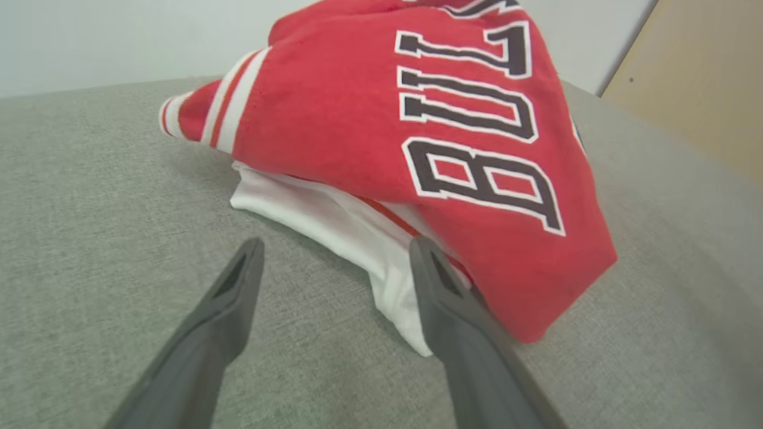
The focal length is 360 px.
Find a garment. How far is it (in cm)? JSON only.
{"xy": [407, 127], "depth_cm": 14.2}
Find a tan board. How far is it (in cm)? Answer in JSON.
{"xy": [728, 67], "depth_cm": 82.3}
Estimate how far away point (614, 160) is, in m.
0.333
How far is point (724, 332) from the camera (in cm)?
20.7
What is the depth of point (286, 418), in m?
0.128
